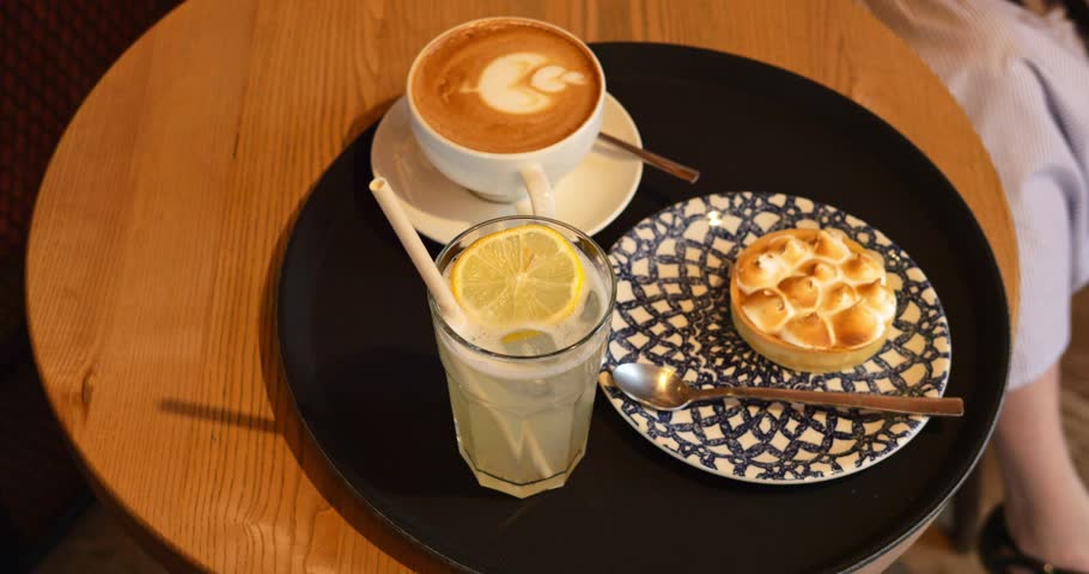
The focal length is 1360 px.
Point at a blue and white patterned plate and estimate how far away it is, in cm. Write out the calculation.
Location: (719, 354)
Edge pixels: (609, 256), (920, 428)
Apparent span = sqrt((920 - 609)**2 + (428 - 256)**2) = 355 px
True span ~ 18.3 cm
Distance = focal length * true span / apparent span = 1360 * 18.3 / 355 = 70.1 cm
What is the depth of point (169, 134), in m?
0.799
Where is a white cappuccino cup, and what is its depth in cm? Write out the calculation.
Location: (505, 98)
Edge pixels: (407, 98), (598, 132)
Apparent span = sqrt((598 - 407)**2 + (132 - 98)**2) = 194 px
True span ~ 10.3 cm
Distance = focal length * true span / apparent span = 1360 * 10.3 / 194 = 72.2 cm
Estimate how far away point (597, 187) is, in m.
0.760
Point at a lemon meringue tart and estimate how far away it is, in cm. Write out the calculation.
Location: (811, 299)
Edge pixels: (730, 279), (892, 321)
Apparent span = sqrt((892 - 730)**2 + (321 - 279)**2) = 167 px
True span ~ 8.6 cm
Distance = focal length * true span / apparent span = 1360 * 8.6 / 167 = 70.0 cm
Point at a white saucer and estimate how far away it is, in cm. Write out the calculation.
Location: (469, 209)
Edge pixels: (376, 173), (642, 176)
Apparent span = sqrt((642 - 376)**2 + (176 - 173)**2) = 266 px
True span ~ 14.9 cm
Distance = focal length * true span / apparent span = 1360 * 14.9 / 266 = 76.2 cm
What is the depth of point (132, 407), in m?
0.687
